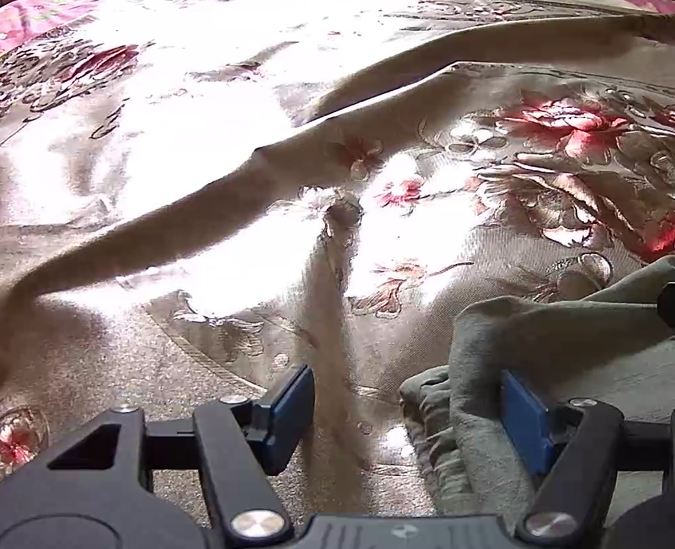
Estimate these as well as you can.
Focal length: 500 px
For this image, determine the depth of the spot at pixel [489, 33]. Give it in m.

0.443 m.

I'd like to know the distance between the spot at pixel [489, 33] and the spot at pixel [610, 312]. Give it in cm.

37.4 cm.

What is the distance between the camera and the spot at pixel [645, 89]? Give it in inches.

15.5 in.

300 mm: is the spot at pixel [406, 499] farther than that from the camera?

No.

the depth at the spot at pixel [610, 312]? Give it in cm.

17.5 cm.

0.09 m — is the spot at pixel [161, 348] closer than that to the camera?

No.

